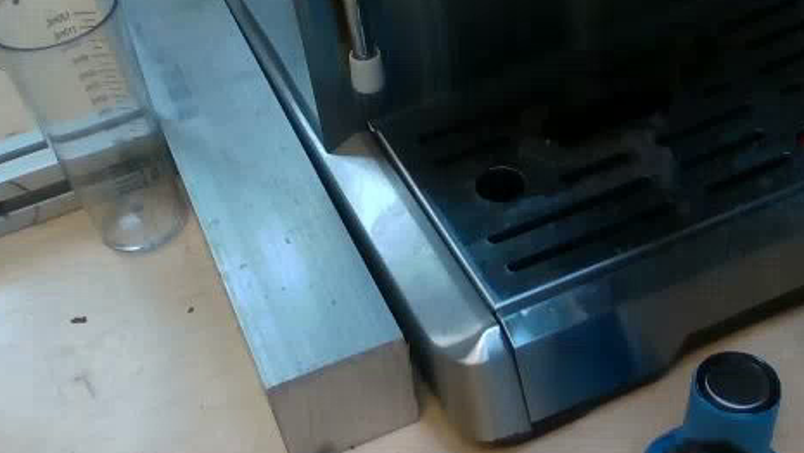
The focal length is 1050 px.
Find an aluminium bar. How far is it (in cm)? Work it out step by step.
Location: (246, 185)
Endpoints: (180, 176), (293, 132)
Size in the image = √((293 - 180)² + (176 - 132)²) = 121 px
True size ≈ 4.9 cm
Depth = focal length · true size / size in the image = 1050 · 4.9 / 121 = 42.5 cm
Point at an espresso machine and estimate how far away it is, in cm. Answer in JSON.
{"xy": [618, 82], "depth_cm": 42.4}
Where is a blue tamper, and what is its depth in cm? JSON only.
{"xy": [725, 427], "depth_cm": 30.8}
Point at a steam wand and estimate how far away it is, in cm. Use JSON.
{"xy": [353, 12], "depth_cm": 38.3}
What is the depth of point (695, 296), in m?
0.37
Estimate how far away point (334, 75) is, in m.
0.41
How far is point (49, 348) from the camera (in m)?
0.44
